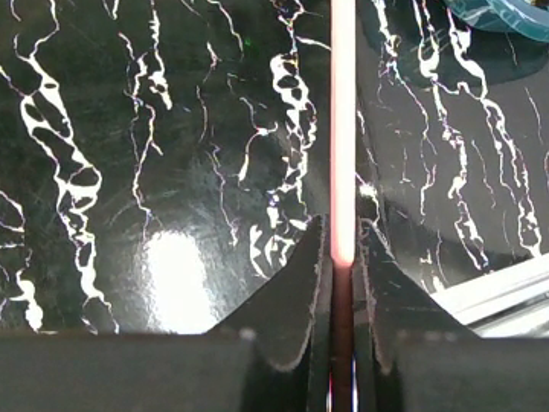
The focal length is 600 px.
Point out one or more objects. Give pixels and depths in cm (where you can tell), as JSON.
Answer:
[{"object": "glossy table", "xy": [95, 92], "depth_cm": 39.5}, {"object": "basin", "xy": [537, 16], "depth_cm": 41.8}, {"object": "bare pink wire hanger", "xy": [340, 92]}]

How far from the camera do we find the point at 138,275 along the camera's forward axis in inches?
15.43

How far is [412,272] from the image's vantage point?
1.488ft

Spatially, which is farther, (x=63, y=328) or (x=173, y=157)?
(x=173, y=157)

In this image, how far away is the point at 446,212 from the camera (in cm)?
46.9

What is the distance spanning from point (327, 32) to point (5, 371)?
1.457ft

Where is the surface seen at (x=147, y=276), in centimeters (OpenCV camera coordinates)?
(-7.9, 4.4, 39.3)

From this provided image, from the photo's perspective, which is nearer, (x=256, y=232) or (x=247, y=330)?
(x=247, y=330)

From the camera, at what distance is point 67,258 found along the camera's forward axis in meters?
0.380

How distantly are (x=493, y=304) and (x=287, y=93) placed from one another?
0.783 feet

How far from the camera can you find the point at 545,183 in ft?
1.661

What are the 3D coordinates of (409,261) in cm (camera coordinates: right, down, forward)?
(10.4, 4.3, 45.4)

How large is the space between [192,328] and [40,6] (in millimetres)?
227

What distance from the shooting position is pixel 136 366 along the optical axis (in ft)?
0.114

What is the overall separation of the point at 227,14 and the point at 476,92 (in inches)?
8.73

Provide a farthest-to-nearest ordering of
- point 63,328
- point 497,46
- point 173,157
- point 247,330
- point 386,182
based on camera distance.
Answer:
point 497,46 → point 386,182 → point 173,157 → point 63,328 → point 247,330

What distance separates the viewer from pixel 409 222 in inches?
18.04

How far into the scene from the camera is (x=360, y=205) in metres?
0.446
